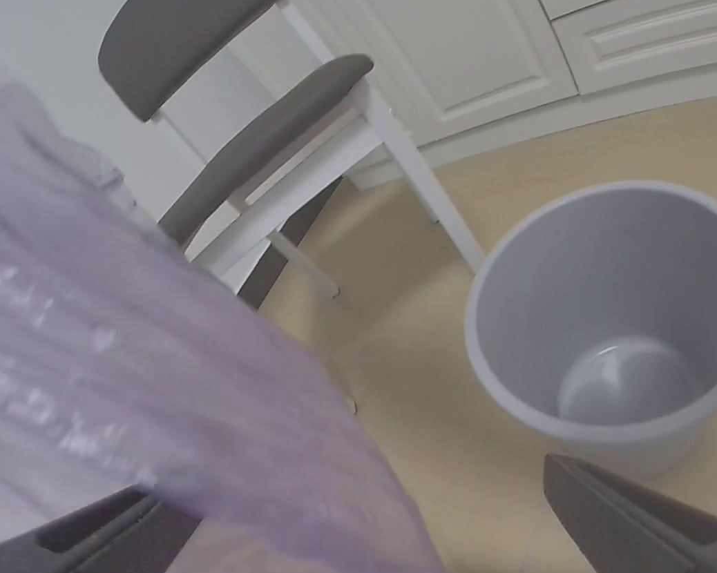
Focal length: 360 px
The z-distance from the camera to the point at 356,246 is 103.5 cm.
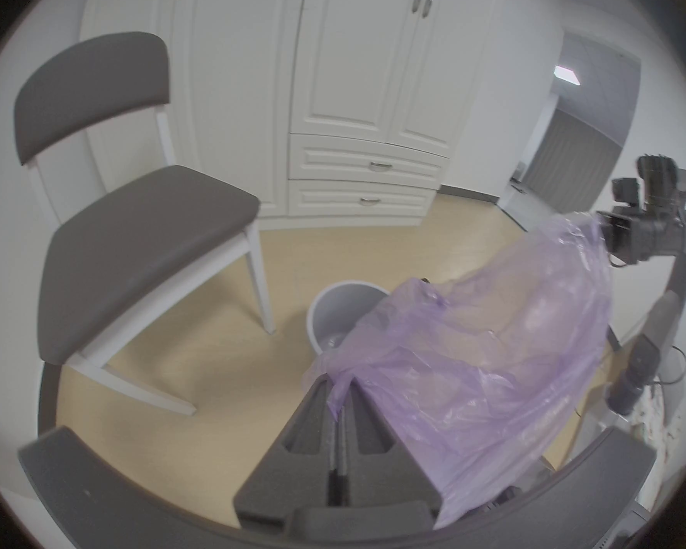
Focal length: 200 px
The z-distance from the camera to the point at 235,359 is 51.3 cm.
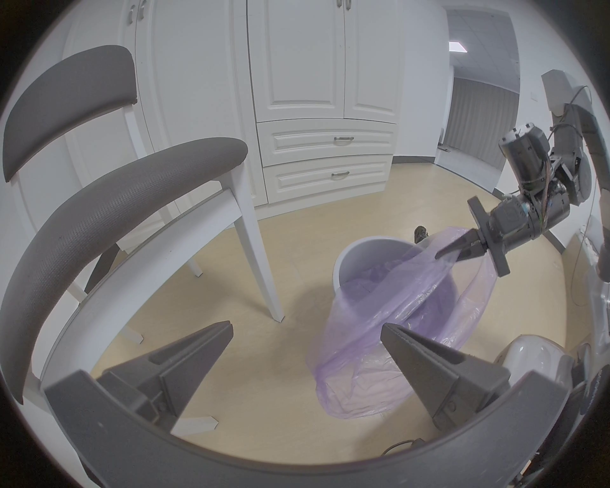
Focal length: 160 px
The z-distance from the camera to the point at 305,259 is 61.6 cm.
